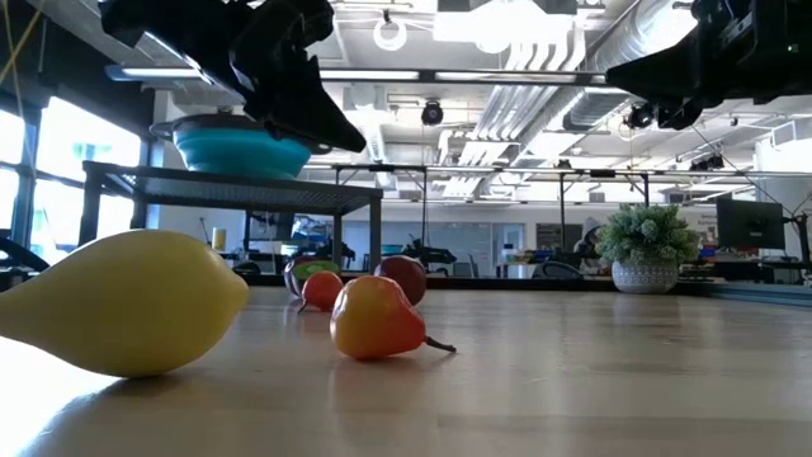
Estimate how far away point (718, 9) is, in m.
0.38
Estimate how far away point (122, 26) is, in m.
0.32
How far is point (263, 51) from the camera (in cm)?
25.2
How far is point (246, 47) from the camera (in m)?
0.25
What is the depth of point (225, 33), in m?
0.31
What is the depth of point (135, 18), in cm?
31.8
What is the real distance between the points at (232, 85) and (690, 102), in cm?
43.4
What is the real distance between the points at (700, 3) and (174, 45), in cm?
47.5
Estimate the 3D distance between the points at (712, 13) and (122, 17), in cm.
50.9
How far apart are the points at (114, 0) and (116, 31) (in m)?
0.02
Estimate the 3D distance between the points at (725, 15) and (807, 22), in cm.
7.1
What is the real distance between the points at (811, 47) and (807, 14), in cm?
5.6
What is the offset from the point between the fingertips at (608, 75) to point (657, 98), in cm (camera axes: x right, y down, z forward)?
4.7, 2.3, -0.2
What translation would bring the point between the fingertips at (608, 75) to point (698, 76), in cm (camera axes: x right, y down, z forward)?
5.5, 1.8, -4.6
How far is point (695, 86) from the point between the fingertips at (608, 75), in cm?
7.4
